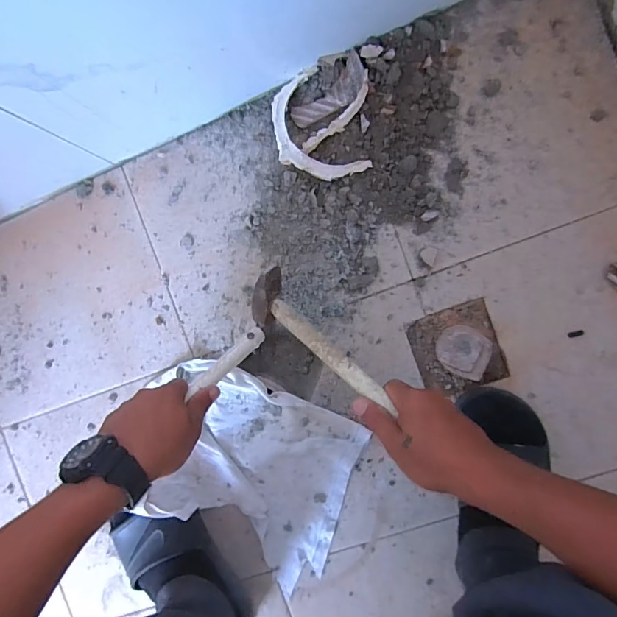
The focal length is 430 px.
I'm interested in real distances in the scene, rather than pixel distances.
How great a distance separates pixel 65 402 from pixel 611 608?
2.034ft

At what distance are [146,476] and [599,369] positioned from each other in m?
0.517

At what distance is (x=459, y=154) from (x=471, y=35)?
0.470ft

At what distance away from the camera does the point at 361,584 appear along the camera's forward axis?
0.557m

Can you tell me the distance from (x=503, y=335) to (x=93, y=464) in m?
0.458

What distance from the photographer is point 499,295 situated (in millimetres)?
522

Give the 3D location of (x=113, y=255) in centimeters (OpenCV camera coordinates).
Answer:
(-26.0, -7.1, 57.1)

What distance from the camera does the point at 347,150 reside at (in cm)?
51.6

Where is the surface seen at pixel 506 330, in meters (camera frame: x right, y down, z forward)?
(0.241, 0.027, 0.522)

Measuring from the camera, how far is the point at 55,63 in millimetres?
359

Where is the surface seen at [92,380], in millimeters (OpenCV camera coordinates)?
(-296, 98, 586)

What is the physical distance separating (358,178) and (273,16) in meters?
0.203

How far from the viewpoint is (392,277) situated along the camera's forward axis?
0.534 m

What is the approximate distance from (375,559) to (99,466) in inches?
15.03

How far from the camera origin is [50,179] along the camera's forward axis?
55.7 cm

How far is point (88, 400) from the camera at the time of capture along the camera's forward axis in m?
0.588

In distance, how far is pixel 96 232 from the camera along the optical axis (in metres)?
0.570

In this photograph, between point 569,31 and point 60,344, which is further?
point 60,344

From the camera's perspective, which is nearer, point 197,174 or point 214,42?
point 214,42

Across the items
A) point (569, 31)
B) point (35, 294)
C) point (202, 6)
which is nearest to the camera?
point (202, 6)

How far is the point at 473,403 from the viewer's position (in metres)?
0.501

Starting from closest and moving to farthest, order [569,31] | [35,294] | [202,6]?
1. [202,6]
2. [569,31]
3. [35,294]

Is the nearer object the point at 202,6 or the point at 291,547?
the point at 202,6
